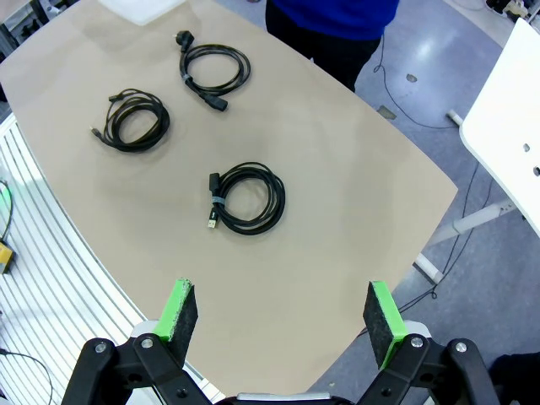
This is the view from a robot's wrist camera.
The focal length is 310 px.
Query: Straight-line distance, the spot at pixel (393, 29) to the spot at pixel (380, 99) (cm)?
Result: approx 82.4 cm
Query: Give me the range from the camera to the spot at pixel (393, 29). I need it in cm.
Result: Roughly 198.2 cm.
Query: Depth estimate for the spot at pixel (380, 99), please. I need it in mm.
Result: Close to 1738 mm.
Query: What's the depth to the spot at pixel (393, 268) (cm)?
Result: 51.4 cm or so.
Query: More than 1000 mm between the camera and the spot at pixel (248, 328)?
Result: no
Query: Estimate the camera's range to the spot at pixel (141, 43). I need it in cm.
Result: About 63.1 cm from the camera.
